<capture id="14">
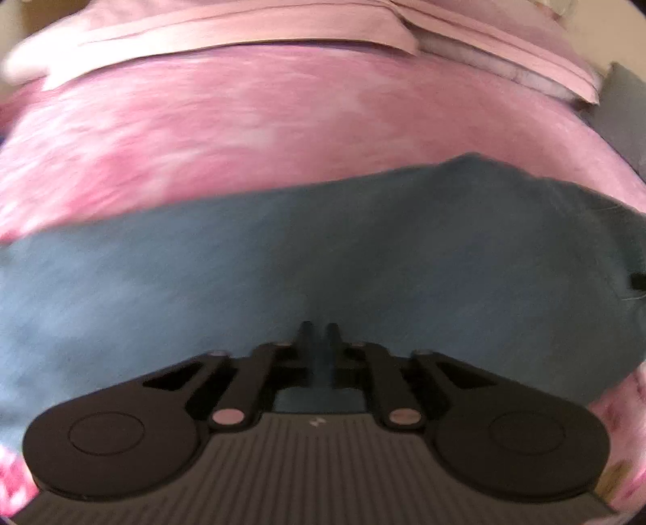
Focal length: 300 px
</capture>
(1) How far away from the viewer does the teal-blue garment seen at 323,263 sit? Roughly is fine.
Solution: The distance from the camera to the teal-blue garment seen at 323,263 is 19 cm.
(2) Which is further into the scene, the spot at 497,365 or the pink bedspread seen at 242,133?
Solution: Checking the spot at 497,365 against the pink bedspread seen at 242,133, the farther from the camera turns out to be the pink bedspread seen at 242,133.
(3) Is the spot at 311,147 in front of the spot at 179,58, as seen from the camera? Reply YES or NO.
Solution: YES
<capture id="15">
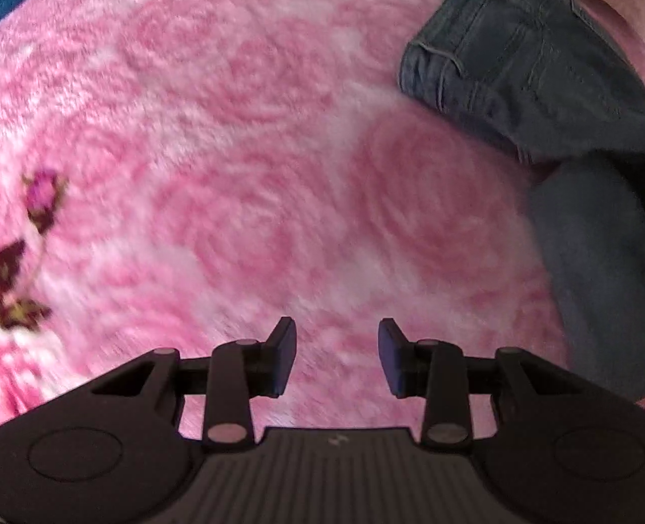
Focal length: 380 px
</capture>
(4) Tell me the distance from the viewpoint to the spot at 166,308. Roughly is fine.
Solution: The spot at 166,308 has a depth from the camera of 21 cm.
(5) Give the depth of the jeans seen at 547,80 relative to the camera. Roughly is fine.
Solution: The range from the camera to the jeans seen at 547,80 is 26 cm.
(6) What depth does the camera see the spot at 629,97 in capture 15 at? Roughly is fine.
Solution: The estimated depth of the spot at 629,97 in capture 15 from the camera is 29 cm.
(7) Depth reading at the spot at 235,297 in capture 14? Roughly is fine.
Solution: The spot at 235,297 in capture 14 appears at a camera distance of 17 cm.
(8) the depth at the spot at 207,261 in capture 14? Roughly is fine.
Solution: The distance between the camera and the spot at 207,261 in capture 14 comes out to 18 cm.
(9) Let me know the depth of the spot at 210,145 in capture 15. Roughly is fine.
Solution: The spot at 210,145 in capture 15 appears at a camera distance of 23 cm.
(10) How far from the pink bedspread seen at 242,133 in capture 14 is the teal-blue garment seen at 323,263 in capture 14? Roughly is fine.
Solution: The 3D distance between the teal-blue garment seen at 323,263 in capture 14 and the pink bedspread seen at 242,133 in capture 14 comes to 20 cm.
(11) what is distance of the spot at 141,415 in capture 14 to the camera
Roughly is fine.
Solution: Seen from the camera, the spot at 141,415 in capture 14 lies at a depth of 5 cm.
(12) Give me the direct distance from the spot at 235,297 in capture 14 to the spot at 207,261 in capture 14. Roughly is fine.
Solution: Taking depth into account, the spot at 235,297 in capture 14 and the spot at 207,261 in capture 14 are 3 cm apart.
